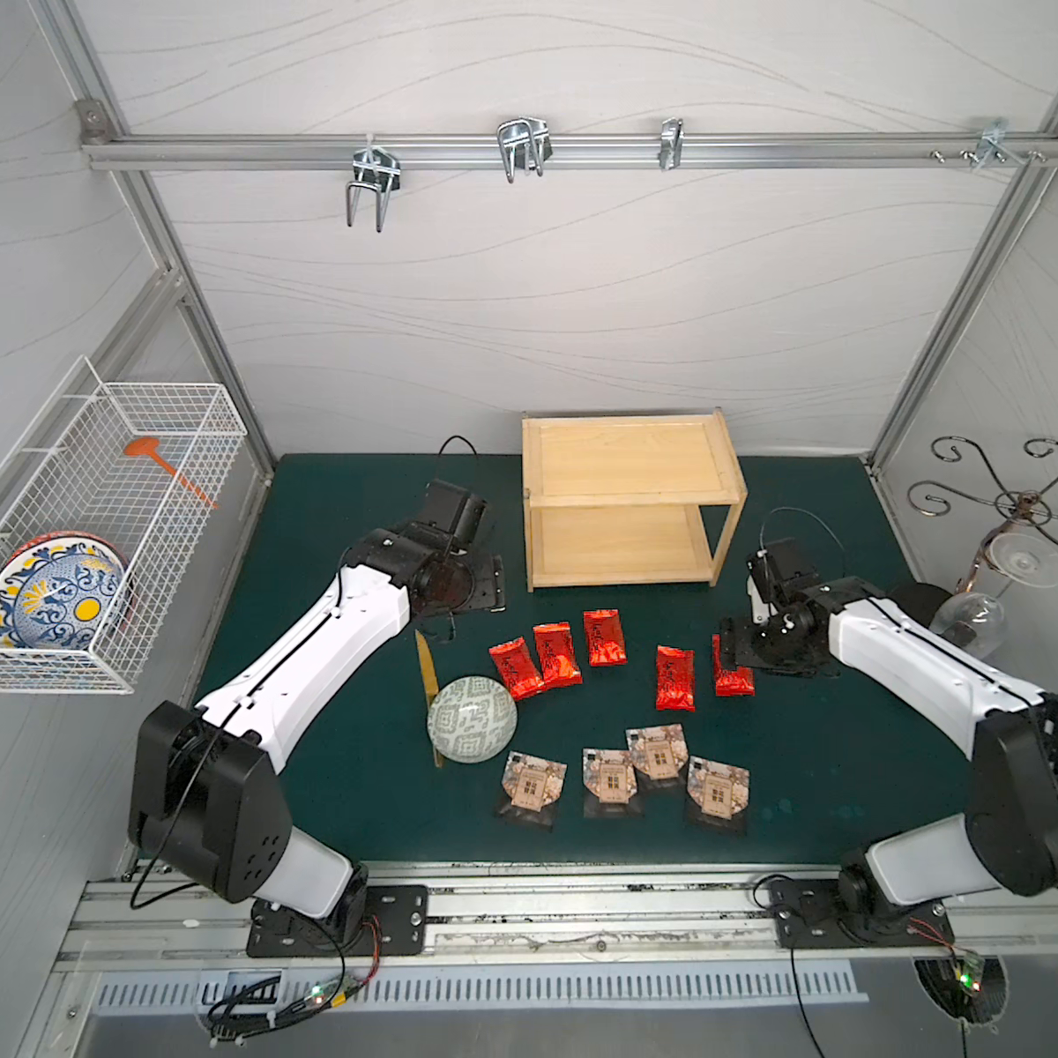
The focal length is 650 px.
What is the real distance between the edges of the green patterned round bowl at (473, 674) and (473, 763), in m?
0.12
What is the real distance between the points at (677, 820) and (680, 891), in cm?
8.0
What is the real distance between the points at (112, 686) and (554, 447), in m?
0.61
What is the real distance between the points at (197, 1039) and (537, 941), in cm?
36.9
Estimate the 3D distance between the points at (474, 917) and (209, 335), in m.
0.93
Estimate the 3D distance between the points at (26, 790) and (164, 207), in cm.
75.1
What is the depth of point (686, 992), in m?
0.71
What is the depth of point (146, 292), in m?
0.90
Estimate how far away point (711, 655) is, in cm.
96.4
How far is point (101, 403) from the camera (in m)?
0.77
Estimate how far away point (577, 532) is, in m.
1.11
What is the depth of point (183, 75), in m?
0.79
